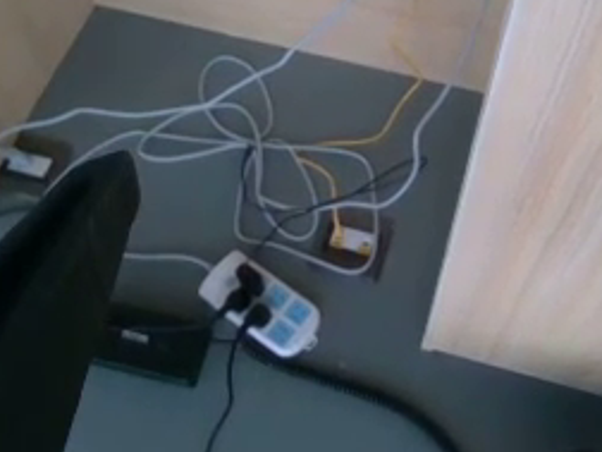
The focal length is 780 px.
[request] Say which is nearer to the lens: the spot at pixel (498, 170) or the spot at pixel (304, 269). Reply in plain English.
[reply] The spot at pixel (498, 170) and the spot at pixel (304, 269) differ in depth, and the closer of them is the spot at pixel (498, 170).
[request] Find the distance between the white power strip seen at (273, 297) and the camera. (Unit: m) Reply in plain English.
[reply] From the look of it, the white power strip seen at (273, 297) is 1.094 m from the camera.
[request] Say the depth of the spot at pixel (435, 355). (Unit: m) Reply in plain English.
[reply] The spot at pixel (435, 355) has a depth from the camera of 1.076 m.
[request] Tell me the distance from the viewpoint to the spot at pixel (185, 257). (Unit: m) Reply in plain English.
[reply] The distance from the camera to the spot at pixel (185, 257) comes out to 1.144 m.
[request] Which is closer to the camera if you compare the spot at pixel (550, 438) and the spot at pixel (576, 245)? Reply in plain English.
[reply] Between the spot at pixel (550, 438) and the spot at pixel (576, 245), the one more in the foreground is the spot at pixel (576, 245).
